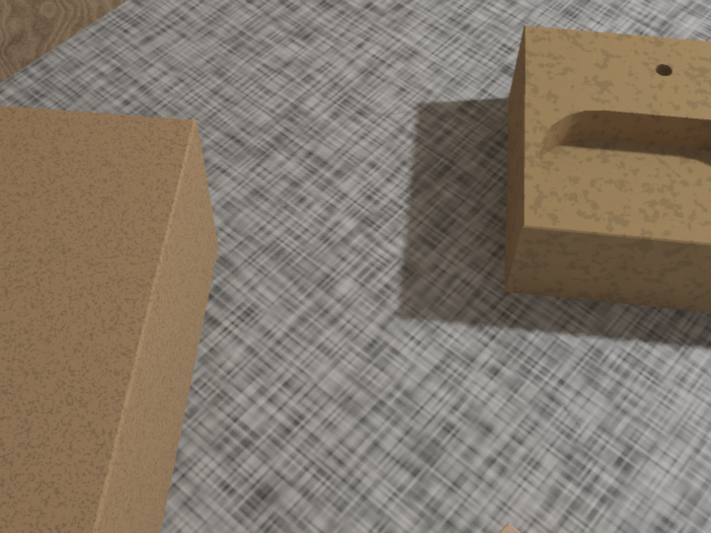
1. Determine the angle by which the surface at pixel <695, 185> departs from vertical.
approx. 90 degrees
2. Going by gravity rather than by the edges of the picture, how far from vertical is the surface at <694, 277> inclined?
approx. 0 degrees
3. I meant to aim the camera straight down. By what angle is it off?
approx. 34 degrees
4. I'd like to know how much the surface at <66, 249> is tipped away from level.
approx. 0 degrees
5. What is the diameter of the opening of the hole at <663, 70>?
approx. 0.6 centimetres
